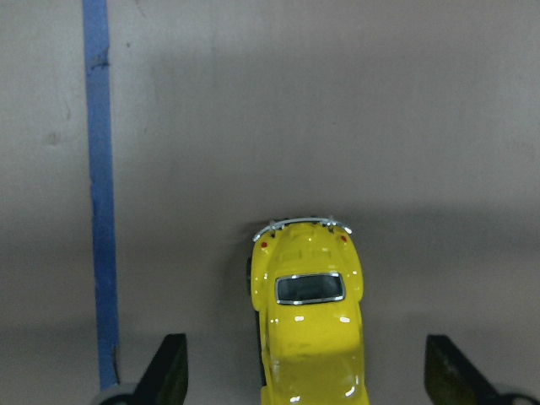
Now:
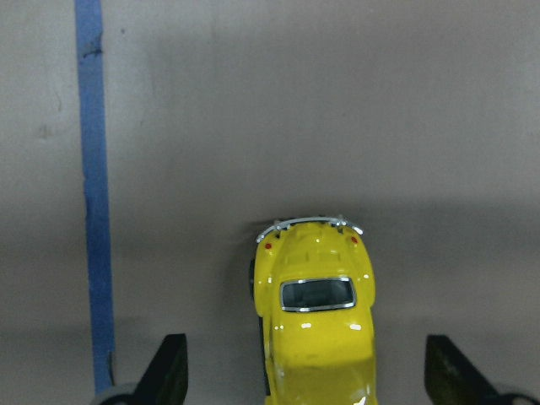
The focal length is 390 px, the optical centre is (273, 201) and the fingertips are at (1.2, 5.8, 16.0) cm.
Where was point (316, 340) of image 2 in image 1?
[308, 331]
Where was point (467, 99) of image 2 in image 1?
[447, 109]
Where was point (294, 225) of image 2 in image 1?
[288, 225]
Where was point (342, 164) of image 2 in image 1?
[333, 168]
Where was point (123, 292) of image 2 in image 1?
[127, 289]
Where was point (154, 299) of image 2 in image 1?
[157, 296]
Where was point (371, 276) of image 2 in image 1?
[360, 272]
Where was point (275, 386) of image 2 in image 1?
[271, 375]
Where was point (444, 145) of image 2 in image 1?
[427, 152]
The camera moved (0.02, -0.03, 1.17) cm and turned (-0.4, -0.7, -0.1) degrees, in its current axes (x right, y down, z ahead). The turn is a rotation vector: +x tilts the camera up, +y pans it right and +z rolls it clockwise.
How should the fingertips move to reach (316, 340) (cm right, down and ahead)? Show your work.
Match in image 1: (308, 331)
Lens distortion: small
Corrected for the turn = (308, 331) rotated by (0.4, 0.7, 0.1) degrees = (312, 328)
Shift in y = 328 - 340 = -12 px
Pixels from centre = 328 - 201 = 127 px
Depth = (focal length * move down - pixels from centre * move ahead) / shift = (390 * (-0.03) - 127 * 1.17) / (-12) = (-11.7 - 148.59) / (-12) = -160.29 / (-12) = 13.4 cm
Right of the camera = (x - centre x) * depth / focal length = (316 - 273) * 13.4 / 390 = 1.5 cm
Down from the camera = (y - centre y) * depth / focal length = (340 - 201) * 13.4 / 390 = 4.8 cm
Offset = (right, down, depth) - fingertips = (1.5, 4.8, 13.4) - (1.2, 5.8, 16.0) = (0.3, -1.0, -2.6) cm
Would closing now pinch that exact spot? maybe
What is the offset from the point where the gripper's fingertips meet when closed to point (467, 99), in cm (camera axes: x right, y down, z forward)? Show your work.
Match in image 1: (447, 109)
Lens distortion: small, but the shift is too small to rely on once the turn is undone
Depth by eye: about 15.9 cm
Right of the camera = (x - centre x) * depth / focal length = (467 - 273) * 15.9 / 390 = 7.9 cm
Down from the camera = (y - centre y) * depth / focal length = (99 - 201) * 15.9 / 390 = -4.2 cm
Offset = (right, down, depth) - fingertips = (7.9, -4.2, 15.9) - (1.2, 5.8, 16.0) = (6.7, -10.0, -0.1) cm
Would closing now pinch that exact spot? no
